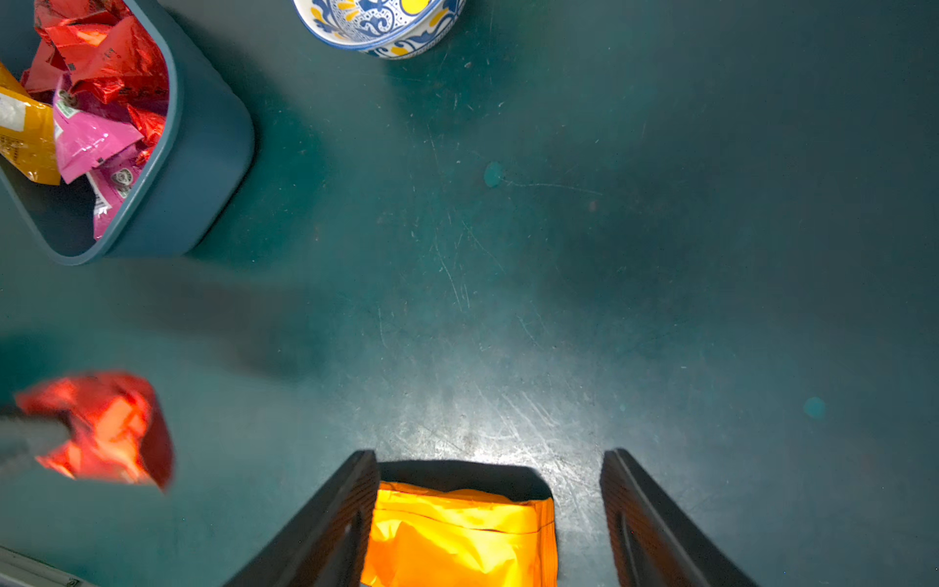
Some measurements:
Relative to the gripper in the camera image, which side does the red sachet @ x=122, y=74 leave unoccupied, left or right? right
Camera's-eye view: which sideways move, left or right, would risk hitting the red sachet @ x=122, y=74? left
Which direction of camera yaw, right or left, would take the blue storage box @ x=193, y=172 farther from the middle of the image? right
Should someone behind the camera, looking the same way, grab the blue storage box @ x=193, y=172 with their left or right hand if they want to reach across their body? right
